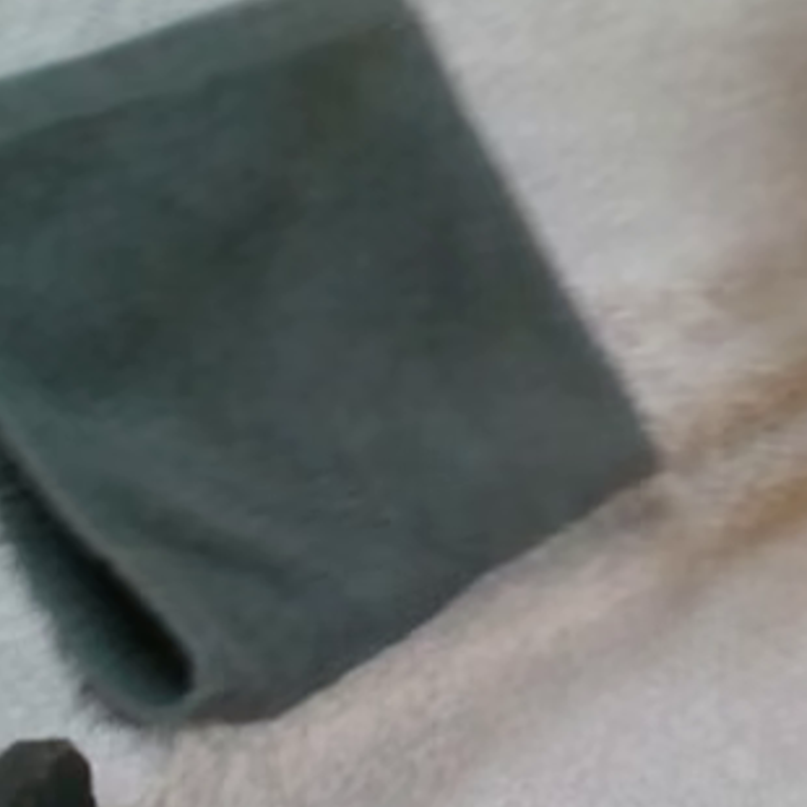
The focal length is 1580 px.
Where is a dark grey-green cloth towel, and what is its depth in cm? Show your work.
Position in the image: (217, 266)
Opposite edges: (84, 59), (400, 634)
Apparent size = √((400 − 84)² + (634 − 59)²) = 656 px
Real size ≈ 14.3 cm
Depth = focal length × real size / apparent size = 1580 × 14.3 / 656 = 34.4 cm
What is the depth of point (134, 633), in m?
0.31
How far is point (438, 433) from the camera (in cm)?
37.7
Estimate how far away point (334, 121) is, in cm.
38.8
